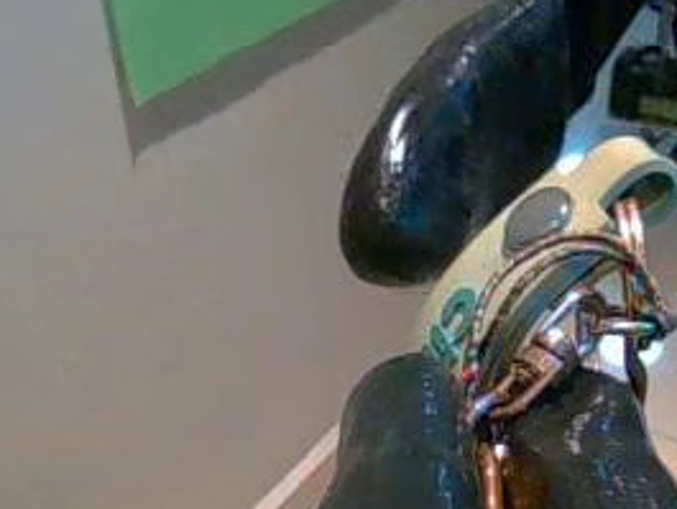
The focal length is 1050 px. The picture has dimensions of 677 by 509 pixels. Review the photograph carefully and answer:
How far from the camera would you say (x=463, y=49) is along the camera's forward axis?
0.151 m

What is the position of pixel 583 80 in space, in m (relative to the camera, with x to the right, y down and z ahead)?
(0.041, -0.029, 0.175)

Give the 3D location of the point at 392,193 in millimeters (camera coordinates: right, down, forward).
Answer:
(7, -7, 132)

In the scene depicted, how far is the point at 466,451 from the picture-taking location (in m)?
0.081

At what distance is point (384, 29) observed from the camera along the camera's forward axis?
1045mm

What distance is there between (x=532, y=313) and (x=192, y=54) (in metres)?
0.766

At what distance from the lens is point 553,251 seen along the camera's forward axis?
0.310 ft

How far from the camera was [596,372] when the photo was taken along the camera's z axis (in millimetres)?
91

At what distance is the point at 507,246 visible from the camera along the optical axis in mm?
100

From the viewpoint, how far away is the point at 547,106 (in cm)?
16.4

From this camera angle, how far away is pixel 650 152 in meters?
0.100

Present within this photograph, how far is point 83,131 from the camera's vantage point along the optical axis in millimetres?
768

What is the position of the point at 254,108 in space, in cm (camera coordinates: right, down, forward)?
(-7.3, -12.4, 91.8)
